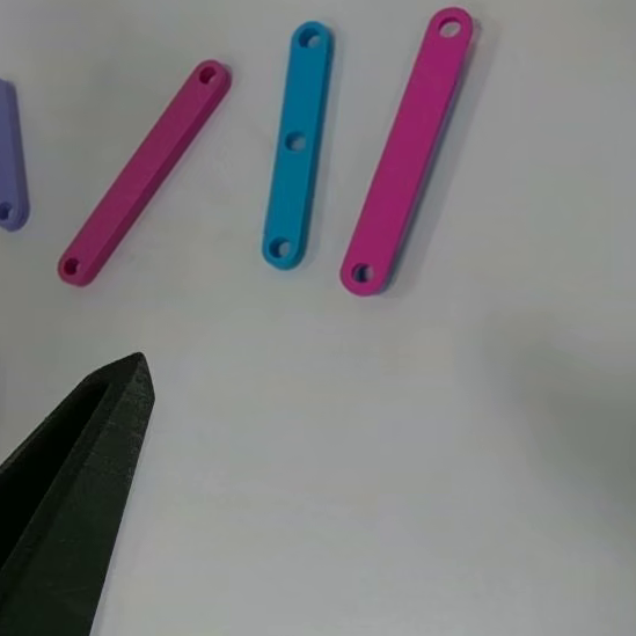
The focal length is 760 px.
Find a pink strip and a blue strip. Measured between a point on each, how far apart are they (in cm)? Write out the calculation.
Pink strip: pixel (128, 196), depth ≈ 35.9 cm
Blue strip: pixel (308, 74), depth ≈ 34.3 cm
Difference across the image ≈ 10.2 cm
Depth difference = 35.9 - 34.3 = 1.6 cm
Straight-line distance = √(difference across the image² + depth difference²) = √(10.2² + 1.6²) = 10.3 cm
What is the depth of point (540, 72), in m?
0.32
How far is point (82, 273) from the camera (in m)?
0.36
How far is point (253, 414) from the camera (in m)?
0.33
